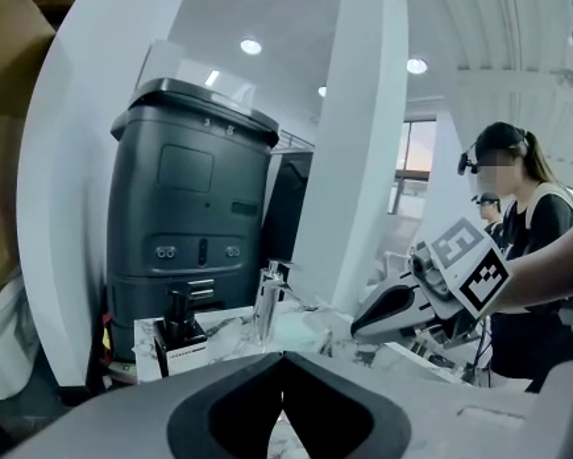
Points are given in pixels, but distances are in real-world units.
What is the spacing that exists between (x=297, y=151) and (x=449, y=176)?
454.5cm

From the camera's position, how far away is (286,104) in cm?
440.6

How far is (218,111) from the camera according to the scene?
540 mm

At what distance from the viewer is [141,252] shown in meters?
0.508

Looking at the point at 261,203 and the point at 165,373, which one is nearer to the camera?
the point at 165,373

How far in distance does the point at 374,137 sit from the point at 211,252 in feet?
2.109

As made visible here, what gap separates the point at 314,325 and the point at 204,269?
1.332 feet

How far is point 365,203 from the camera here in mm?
602

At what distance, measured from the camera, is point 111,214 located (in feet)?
1.594

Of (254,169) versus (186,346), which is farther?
(254,169)

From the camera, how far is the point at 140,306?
1.700 ft

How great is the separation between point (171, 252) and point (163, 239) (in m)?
0.048

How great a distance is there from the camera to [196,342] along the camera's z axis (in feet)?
0.795

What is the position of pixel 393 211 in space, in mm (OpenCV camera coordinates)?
(3057, -550, 5354)

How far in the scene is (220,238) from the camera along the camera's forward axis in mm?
660

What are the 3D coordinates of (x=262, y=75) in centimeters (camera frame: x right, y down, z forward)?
(-52.5, -354.0, 400.8)

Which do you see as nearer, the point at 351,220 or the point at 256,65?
the point at 351,220

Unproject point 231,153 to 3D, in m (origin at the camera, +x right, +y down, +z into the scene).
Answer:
(-0.180, -0.252, 0.628)

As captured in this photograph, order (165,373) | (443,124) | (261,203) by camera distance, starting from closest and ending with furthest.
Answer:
1. (165,373)
2. (261,203)
3. (443,124)

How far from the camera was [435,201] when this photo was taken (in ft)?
12.922

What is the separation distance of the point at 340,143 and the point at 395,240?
1180 millimetres

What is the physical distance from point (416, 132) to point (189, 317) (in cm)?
637.2

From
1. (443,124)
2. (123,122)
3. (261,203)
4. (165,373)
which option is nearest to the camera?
(165,373)
